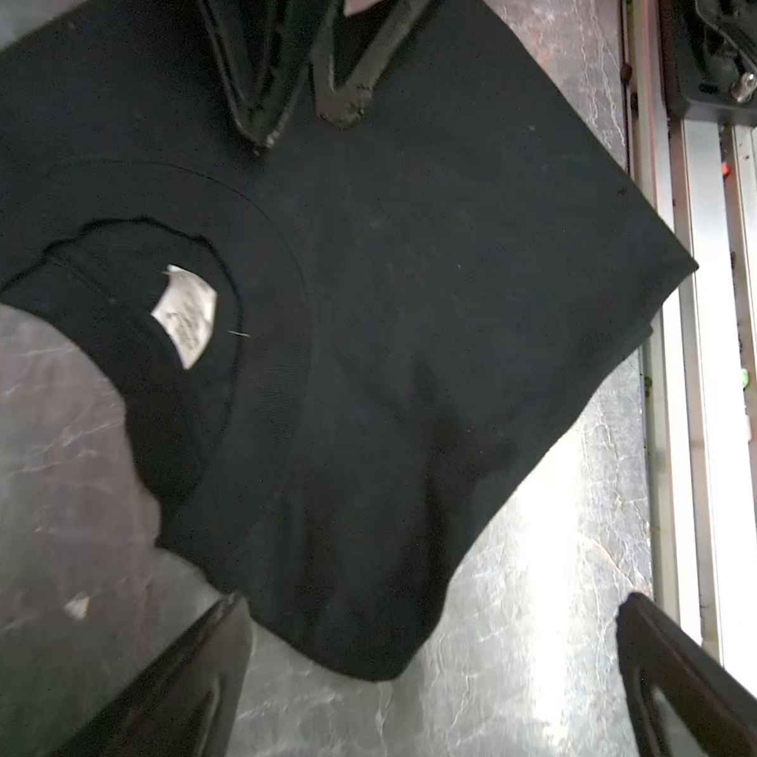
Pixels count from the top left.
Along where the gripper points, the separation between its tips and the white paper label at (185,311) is 0.115m.
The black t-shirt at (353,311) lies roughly 0.131m from the fingertips.
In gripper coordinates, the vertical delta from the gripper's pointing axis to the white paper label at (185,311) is 0.028m up.
